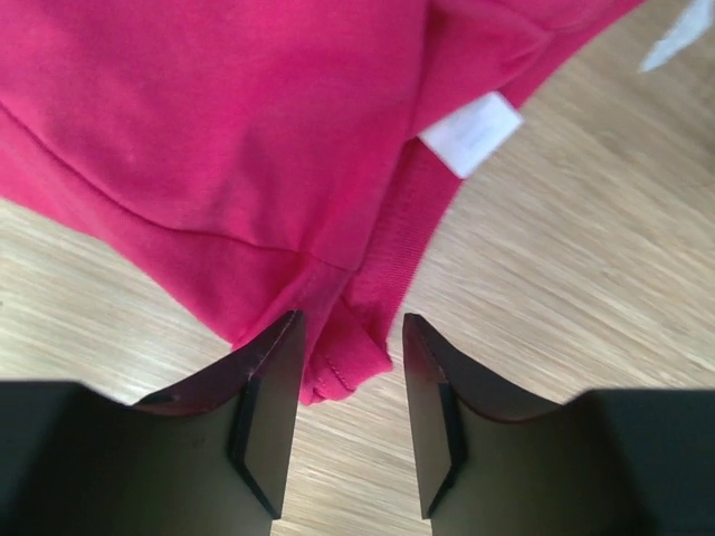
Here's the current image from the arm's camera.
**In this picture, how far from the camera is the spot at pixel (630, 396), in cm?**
3.5

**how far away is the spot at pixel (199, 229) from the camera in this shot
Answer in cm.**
15.6

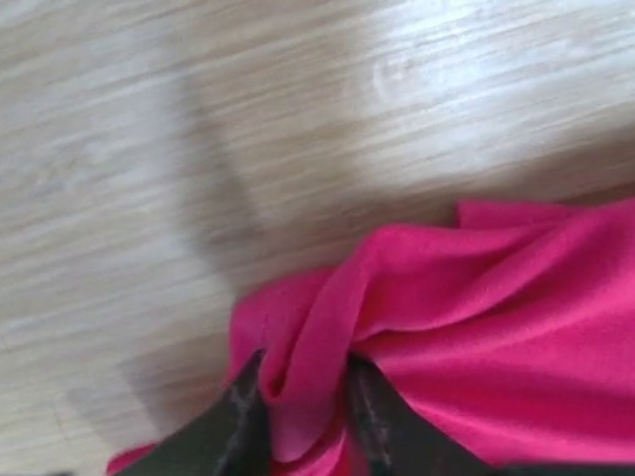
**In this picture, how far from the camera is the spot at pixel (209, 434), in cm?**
9.6

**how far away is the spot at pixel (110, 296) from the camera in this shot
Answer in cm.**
14.4

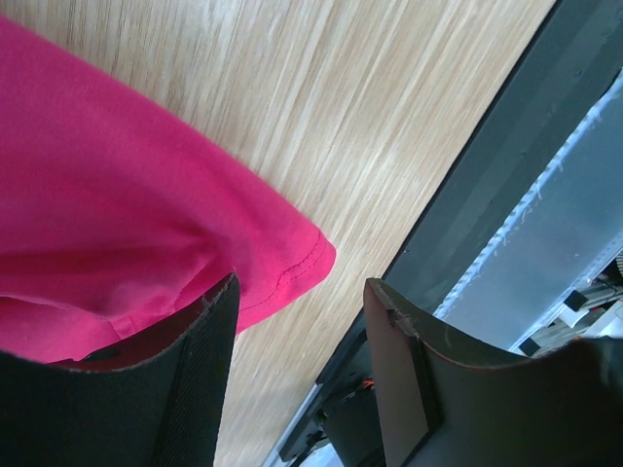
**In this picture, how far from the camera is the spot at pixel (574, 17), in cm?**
21.2

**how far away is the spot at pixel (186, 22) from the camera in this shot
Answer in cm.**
12.1

